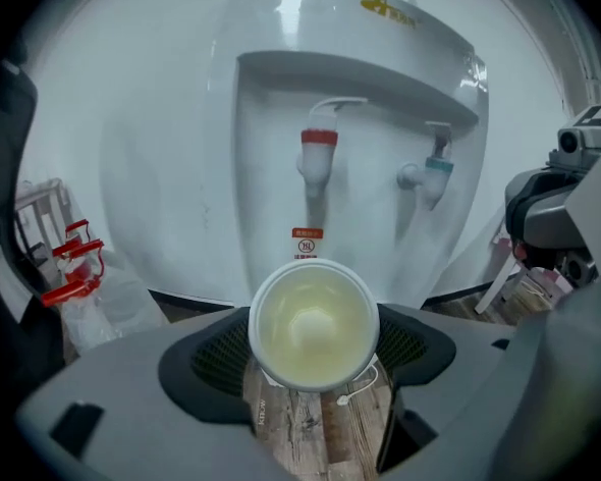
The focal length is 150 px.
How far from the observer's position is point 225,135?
0.10m

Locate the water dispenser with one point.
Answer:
(361, 146)

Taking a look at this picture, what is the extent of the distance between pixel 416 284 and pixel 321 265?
8.37 inches

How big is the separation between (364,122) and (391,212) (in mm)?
100

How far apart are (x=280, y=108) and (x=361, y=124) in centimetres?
7.1

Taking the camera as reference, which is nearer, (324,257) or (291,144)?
(291,144)

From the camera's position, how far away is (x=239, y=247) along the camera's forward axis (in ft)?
0.48

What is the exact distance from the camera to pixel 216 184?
117 millimetres

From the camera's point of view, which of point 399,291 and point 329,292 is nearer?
point 329,292

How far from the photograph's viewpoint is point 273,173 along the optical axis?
129 mm

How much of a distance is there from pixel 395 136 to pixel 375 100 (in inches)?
1.59

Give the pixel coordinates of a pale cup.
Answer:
(313,324)

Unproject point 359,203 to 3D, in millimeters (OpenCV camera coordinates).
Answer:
(61, -39, 150)

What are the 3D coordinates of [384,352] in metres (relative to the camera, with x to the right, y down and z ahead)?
(0.053, 0.073, 0.079)

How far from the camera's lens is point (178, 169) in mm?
153

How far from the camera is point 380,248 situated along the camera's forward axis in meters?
0.18

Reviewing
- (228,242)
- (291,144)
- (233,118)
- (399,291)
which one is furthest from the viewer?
(399,291)

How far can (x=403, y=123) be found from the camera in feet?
0.32

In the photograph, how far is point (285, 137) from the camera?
11.0 centimetres
